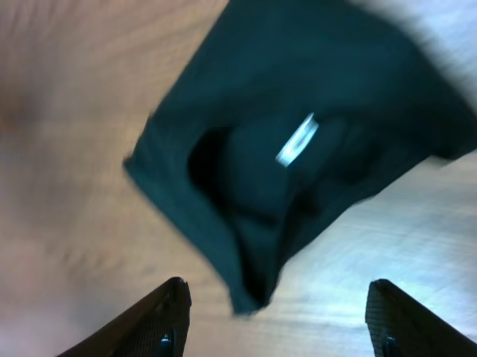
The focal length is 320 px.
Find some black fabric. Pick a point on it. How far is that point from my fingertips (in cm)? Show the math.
Where the fingertips would meet: at (276, 295), depth: about 9.5 cm
Black fabric: at (298, 58), depth: about 22.6 cm
Ahead = object depth - fingertip depth = 22.6 - 9.5 = 13.1 cm
Right of the fingertips: about 1.5 cm
Down from the fingertips: about -11.9 cm
Total distance = sqrt(ahead^2 + right^2 + down^2) = sqrt(13.1^2 + 1.5^2 + (-11.9)^2) = 17.8 cm
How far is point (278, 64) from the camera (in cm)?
23.3
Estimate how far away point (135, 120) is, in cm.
31.6
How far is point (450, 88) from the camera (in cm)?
20.8
